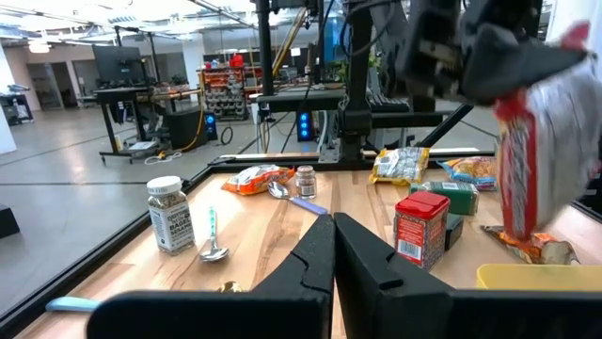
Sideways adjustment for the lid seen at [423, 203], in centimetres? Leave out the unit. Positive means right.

13.5

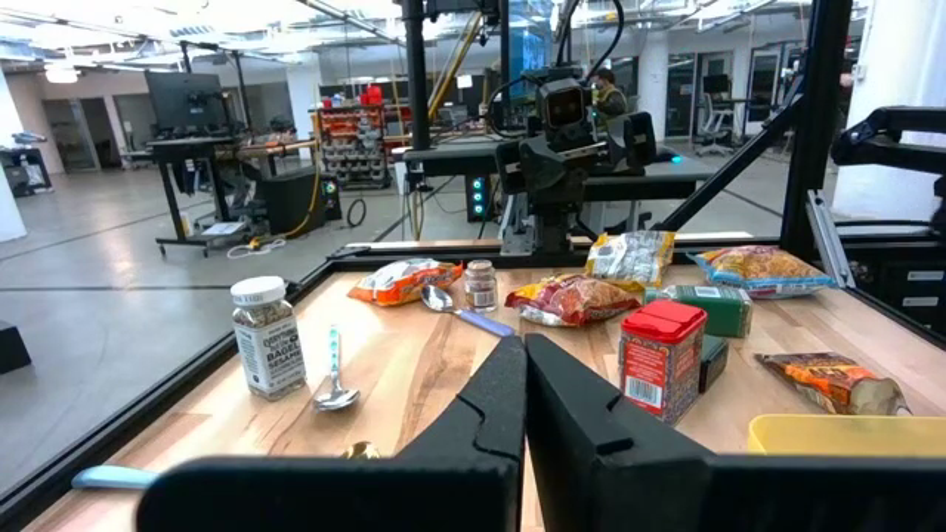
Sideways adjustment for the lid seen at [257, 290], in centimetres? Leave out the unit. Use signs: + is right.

-20.7

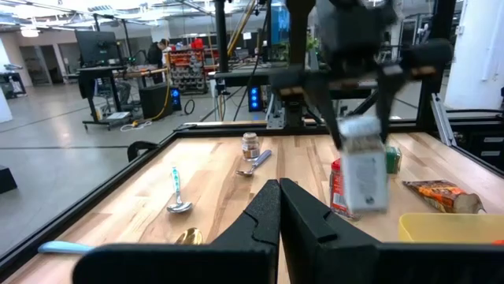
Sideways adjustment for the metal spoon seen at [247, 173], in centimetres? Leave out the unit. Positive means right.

-2.5

